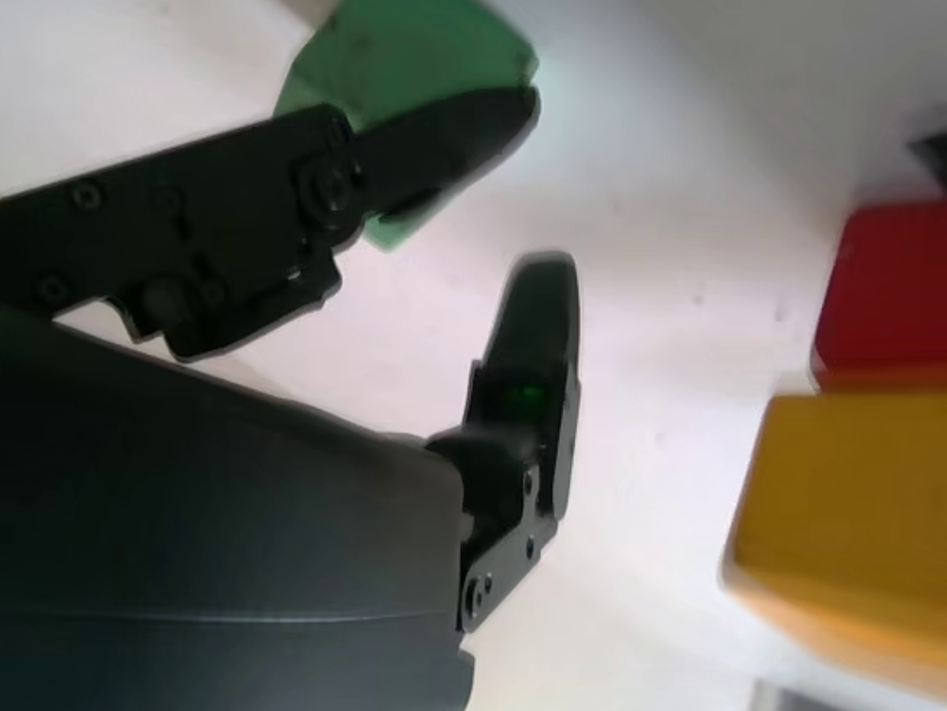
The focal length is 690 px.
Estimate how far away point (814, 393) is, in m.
0.150
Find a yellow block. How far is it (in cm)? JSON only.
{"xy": [836, 546], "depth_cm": 12.8}
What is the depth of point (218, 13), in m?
0.218
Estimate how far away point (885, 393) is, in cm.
13.8
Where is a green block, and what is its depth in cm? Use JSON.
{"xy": [409, 42], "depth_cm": 16.2}
